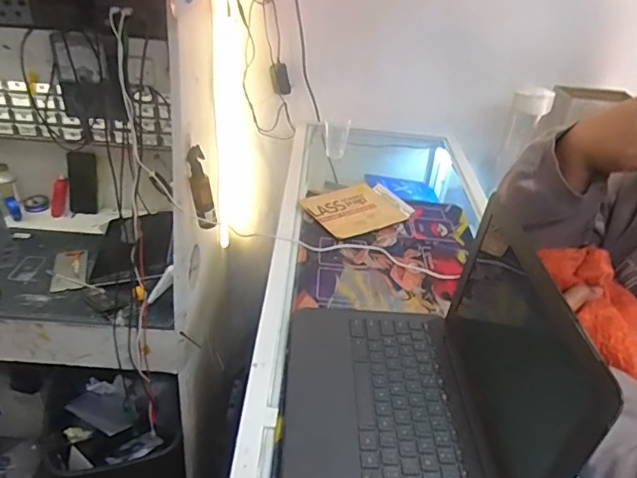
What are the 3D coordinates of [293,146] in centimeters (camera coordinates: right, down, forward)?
(-6.1, -22.7, 126.7)

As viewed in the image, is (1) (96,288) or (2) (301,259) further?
(1) (96,288)

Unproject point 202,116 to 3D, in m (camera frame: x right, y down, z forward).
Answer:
(-0.232, -0.246, 1.030)

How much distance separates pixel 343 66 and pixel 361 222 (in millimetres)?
580

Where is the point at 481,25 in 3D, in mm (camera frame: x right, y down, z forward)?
(409, -537, 1292)

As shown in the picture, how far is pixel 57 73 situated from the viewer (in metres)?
0.937

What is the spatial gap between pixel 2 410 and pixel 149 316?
942 mm

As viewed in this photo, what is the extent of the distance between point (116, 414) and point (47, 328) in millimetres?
402

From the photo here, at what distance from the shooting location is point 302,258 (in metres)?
0.788

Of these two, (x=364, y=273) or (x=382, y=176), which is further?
(x=382, y=176)

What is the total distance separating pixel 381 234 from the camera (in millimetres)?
860

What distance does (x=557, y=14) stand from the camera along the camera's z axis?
1256mm

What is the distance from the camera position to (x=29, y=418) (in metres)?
1.627

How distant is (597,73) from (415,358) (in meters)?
1.032

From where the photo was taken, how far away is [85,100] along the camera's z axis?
94.3 centimetres

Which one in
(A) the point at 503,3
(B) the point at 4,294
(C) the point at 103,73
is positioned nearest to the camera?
(C) the point at 103,73

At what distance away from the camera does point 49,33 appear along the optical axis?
901 mm

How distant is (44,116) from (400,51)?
0.871 meters

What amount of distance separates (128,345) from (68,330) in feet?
0.420

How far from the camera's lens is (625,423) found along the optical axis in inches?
19.01

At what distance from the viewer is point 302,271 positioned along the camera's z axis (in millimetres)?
760

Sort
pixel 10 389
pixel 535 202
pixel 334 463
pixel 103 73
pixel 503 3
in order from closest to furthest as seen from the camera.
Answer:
pixel 334 463, pixel 535 202, pixel 103 73, pixel 503 3, pixel 10 389

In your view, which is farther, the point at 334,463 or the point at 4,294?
the point at 4,294
